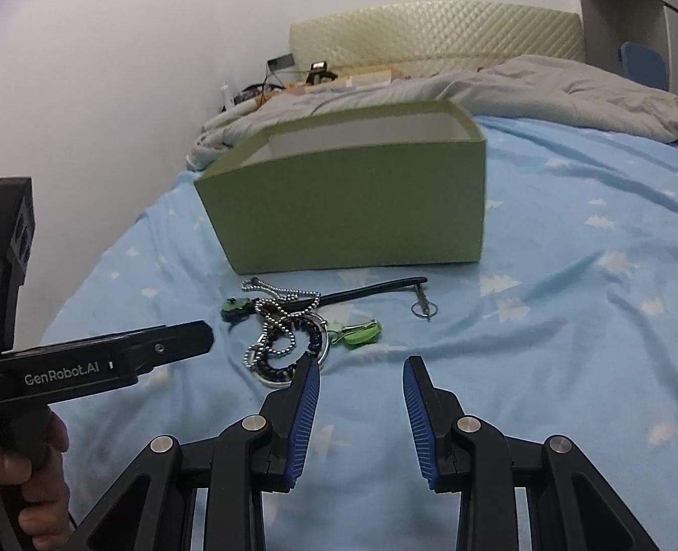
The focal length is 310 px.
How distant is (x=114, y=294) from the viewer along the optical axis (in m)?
0.35

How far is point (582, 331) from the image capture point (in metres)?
0.16

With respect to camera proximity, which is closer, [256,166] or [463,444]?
[463,444]

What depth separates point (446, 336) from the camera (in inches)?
7.53

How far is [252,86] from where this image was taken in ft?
5.47

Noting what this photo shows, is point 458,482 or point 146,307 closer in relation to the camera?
point 458,482

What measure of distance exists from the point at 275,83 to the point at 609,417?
202.6 centimetres

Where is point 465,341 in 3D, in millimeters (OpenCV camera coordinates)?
(80, 42, 182)

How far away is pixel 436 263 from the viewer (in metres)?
0.25

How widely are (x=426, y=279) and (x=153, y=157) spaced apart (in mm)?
1336

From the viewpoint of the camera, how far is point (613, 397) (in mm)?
119

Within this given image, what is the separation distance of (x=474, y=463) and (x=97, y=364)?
0.422 ft

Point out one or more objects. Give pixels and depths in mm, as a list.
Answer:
- box [350, 210]: 238 mm

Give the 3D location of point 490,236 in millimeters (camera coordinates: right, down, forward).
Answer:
(142, -38, 269)

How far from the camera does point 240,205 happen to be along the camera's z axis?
251mm

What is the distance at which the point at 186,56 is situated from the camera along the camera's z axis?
1.18m

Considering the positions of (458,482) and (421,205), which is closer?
(458,482)

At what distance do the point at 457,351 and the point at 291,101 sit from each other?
3.719 ft
